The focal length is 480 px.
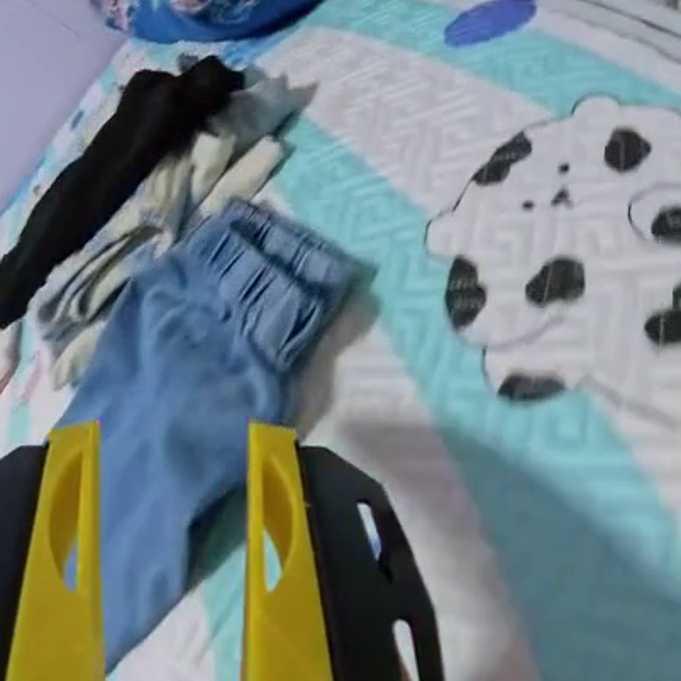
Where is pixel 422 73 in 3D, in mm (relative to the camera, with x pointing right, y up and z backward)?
(63, 171, -298)

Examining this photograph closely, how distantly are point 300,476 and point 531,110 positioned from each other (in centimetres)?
23.0

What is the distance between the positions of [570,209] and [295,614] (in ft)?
0.663

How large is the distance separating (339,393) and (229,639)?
119 mm

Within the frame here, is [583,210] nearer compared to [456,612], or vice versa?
[456,612]

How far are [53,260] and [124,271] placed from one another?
2.86 inches

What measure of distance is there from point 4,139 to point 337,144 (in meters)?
1.184

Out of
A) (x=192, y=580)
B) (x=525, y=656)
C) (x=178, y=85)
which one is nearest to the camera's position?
(x=525, y=656)

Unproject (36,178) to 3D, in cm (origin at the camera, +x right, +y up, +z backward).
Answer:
(-66.2, 40.9, -93.4)

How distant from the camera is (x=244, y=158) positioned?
0.336m

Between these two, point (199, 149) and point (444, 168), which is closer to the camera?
point (444, 168)

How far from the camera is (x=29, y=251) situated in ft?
1.125

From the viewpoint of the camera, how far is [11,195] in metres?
1.070

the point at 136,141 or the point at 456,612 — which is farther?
the point at 136,141

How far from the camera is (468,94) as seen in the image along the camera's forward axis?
267 mm

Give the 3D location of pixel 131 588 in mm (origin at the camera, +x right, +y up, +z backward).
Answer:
(-97, -121, -196)

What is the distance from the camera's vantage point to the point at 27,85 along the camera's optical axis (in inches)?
38.34

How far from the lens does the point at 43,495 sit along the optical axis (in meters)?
0.076

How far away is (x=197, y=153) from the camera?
328 millimetres

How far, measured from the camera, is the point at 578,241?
0.648 feet

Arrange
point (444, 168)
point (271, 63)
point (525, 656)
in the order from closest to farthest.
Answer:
point (525, 656) < point (444, 168) < point (271, 63)

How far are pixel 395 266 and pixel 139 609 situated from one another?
0.683ft

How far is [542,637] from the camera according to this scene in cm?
13.3
